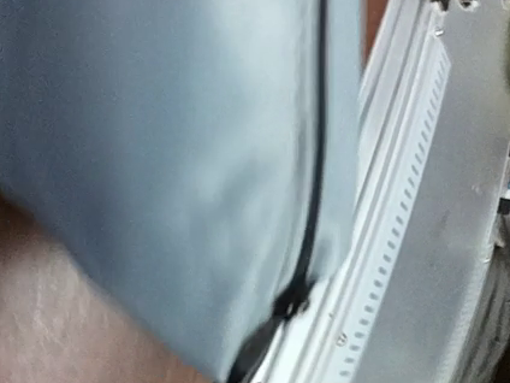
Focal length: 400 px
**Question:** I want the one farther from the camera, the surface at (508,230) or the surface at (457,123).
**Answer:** The surface at (508,230).

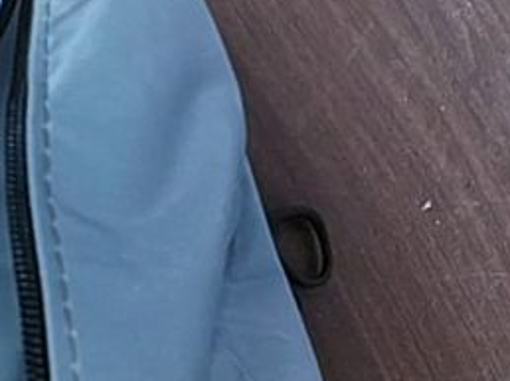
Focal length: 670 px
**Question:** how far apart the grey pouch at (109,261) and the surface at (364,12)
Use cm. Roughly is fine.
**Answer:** About 24 cm.

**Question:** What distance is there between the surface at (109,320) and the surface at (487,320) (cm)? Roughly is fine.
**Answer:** About 25 cm.

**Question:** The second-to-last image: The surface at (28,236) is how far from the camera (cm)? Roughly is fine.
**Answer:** About 12 cm.

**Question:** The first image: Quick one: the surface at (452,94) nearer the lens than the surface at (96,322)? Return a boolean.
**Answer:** False

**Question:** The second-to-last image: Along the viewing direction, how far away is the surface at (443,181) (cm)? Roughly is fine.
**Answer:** About 38 cm.

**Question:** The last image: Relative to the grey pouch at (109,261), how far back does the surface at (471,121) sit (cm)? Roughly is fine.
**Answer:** About 23 cm.

